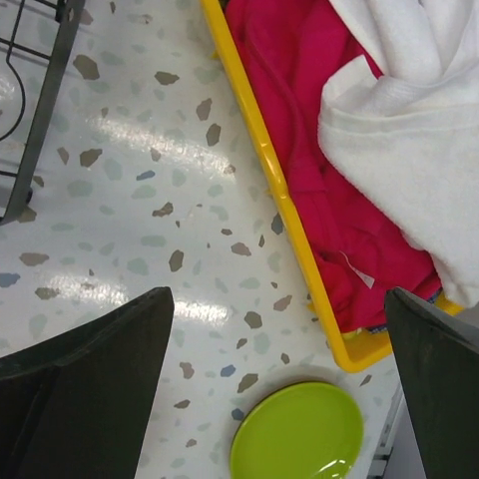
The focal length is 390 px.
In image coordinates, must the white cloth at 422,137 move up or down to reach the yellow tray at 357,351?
down
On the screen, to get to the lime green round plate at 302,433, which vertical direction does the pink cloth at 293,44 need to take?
down
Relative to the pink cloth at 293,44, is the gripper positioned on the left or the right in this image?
left
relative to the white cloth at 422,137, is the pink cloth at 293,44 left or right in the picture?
left
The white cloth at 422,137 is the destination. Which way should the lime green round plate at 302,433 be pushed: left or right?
right
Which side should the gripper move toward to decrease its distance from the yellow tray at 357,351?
right
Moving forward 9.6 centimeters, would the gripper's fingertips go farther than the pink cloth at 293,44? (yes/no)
No
